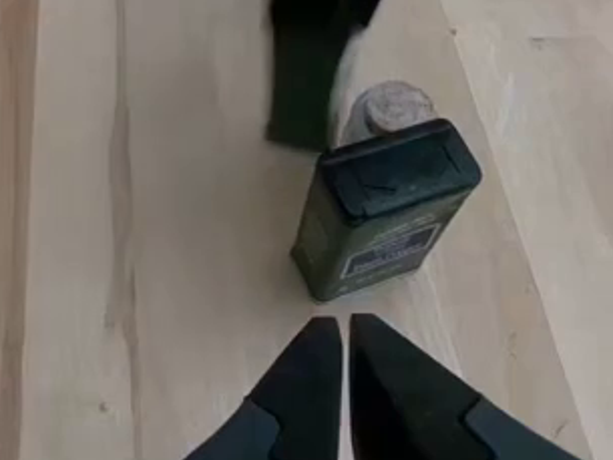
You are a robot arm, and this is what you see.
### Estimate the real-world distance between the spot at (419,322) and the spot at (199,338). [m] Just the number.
0.099

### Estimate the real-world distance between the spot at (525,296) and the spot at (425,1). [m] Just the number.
0.192

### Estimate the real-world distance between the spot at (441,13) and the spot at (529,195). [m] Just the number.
0.129

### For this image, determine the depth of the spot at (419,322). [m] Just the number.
0.300

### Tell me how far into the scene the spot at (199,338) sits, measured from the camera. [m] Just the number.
0.282

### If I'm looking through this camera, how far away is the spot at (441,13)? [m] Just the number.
0.393

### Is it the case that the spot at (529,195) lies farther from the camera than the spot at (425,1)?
no

